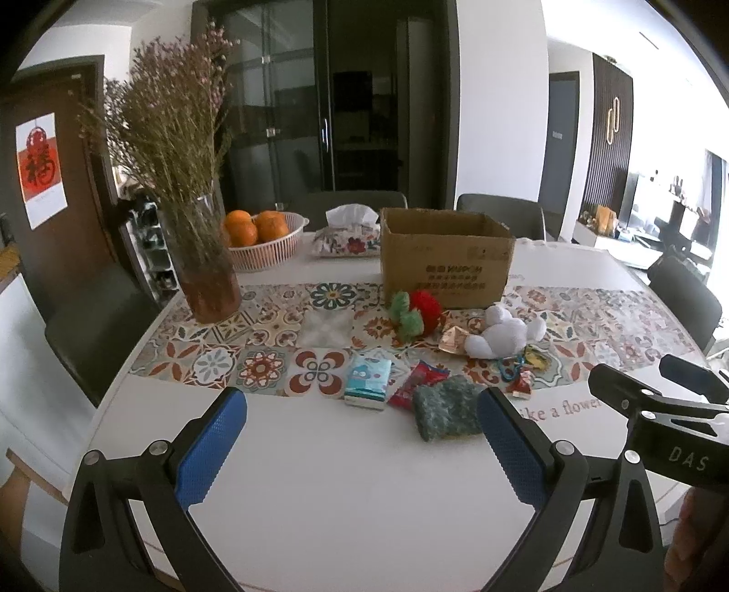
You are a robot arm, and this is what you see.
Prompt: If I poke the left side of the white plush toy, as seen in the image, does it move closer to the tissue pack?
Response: no

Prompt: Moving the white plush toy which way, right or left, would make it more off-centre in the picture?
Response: right

